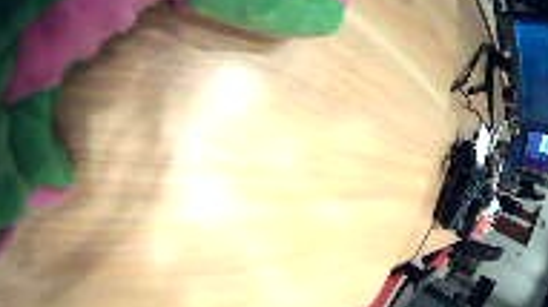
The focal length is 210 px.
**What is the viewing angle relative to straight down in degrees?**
31

